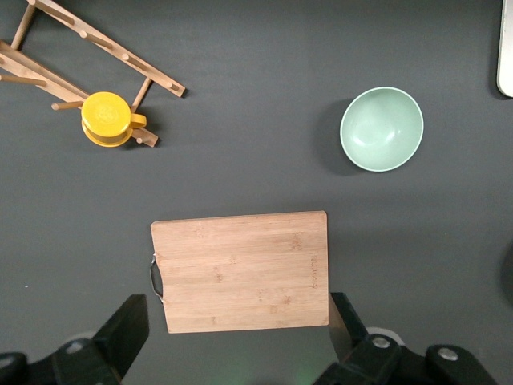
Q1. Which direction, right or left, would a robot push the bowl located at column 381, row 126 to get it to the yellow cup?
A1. left

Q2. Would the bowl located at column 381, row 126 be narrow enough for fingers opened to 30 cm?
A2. Yep.

